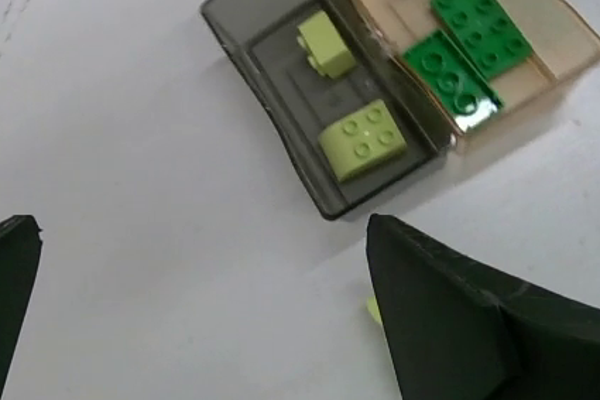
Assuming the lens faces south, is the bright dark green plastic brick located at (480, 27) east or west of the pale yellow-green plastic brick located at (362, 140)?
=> west
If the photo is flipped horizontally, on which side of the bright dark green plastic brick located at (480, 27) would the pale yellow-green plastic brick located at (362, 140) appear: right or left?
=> right
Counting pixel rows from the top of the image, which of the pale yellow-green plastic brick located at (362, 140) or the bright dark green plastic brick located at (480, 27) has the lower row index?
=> the bright dark green plastic brick
